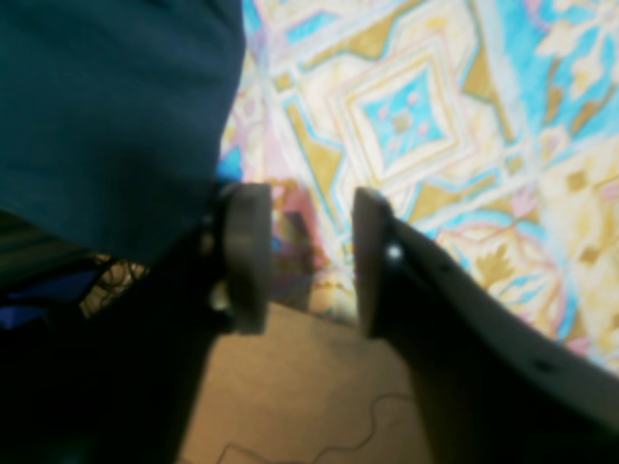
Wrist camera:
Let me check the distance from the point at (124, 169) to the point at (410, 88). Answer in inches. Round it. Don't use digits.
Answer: five inches
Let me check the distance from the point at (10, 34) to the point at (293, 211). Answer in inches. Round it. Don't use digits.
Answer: five inches
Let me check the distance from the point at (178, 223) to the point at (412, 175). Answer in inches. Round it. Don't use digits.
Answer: four inches
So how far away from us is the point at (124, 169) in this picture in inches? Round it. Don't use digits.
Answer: five inches
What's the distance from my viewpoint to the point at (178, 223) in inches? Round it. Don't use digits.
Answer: five inches
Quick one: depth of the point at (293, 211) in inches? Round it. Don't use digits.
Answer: six inches
